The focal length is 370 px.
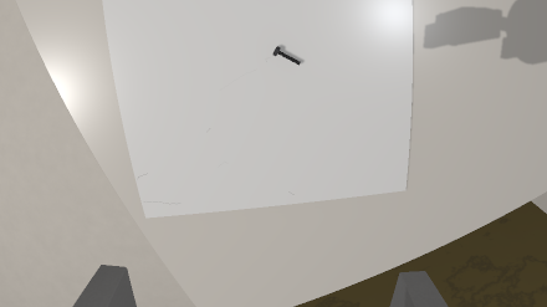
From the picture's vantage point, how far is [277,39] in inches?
13.47

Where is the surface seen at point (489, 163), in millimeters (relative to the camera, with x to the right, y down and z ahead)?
(276, 10, 415)

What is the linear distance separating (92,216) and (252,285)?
1.114 metres

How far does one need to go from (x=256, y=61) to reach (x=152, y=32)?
0.347 feet

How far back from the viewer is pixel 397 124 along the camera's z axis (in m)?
0.384

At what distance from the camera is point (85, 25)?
32.1cm

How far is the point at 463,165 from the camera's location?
1.355ft

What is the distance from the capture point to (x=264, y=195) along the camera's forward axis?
403 mm

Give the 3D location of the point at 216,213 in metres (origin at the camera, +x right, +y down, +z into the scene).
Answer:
(-0.064, 0.067, 0.410)

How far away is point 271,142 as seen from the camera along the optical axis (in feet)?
1.249

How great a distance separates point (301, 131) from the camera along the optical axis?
0.379 meters

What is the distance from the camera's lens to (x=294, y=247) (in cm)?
43.6

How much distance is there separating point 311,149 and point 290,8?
0.148m
